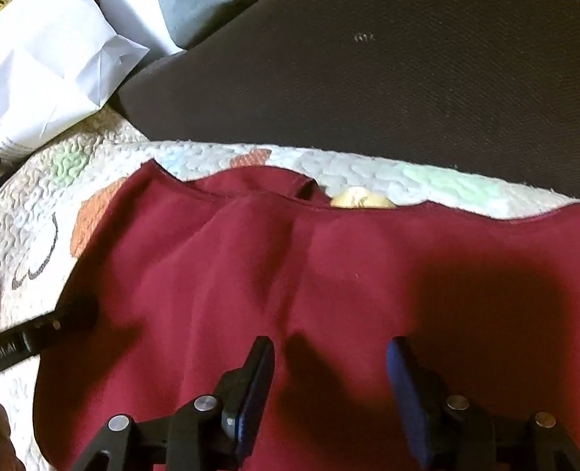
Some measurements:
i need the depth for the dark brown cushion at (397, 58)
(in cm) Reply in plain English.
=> The dark brown cushion at (397, 58) has a depth from the camera of 19.4 cm.
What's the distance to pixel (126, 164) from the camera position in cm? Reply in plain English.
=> Looking through the camera, pixel (126, 164) is about 35.5 cm away.
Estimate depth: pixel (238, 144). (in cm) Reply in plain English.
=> Seen from the camera, pixel (238, 144) lies at a depth of 32.3 cm.
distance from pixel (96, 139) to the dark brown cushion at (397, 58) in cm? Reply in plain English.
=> Taking depth into account, pixel (96, 139) and the dark brown cushion at (397, 58) are 47.3 cm apart.
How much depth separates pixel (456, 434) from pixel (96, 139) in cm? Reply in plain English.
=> Relative to the camera, pixel (96, 139) is deeper than pixel (456, 434) by 36.8 cm.
